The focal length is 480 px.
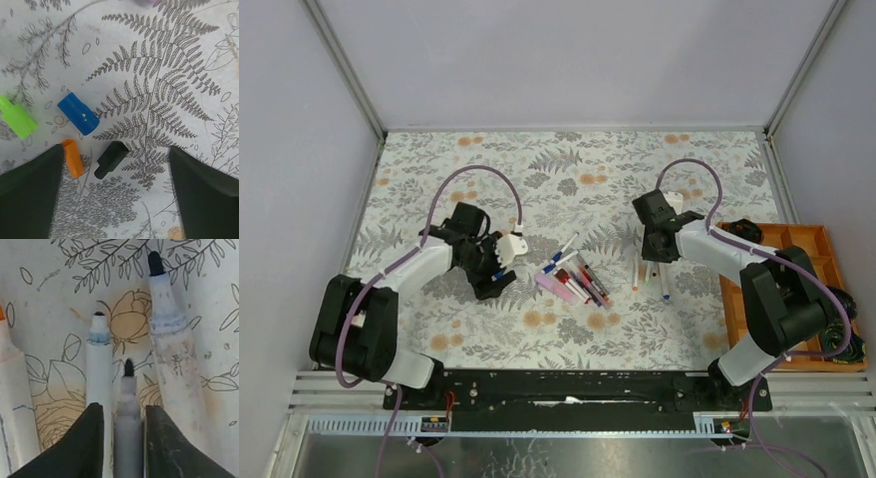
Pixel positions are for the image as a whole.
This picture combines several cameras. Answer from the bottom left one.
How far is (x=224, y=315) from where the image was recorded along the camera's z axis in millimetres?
169

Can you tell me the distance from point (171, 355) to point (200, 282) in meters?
0.028

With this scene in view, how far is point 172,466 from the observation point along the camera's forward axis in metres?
0.095

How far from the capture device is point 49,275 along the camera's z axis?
0.163m

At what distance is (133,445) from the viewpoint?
140 millimetres

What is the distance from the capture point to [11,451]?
0.178 meters

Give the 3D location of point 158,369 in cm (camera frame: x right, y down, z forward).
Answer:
(1.4, 0.4, 16.7)

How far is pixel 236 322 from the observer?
0.170 metres

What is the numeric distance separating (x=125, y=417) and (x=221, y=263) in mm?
63

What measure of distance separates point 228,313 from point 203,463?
84 mm

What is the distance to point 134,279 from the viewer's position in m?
0.164

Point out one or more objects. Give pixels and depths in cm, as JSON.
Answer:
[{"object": "thin white pen", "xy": [127, 384], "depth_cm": 16.1}]

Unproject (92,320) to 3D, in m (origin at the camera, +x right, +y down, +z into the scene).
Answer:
(-0.009, -0.013, 0.169)

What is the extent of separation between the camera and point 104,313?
0.168 meters
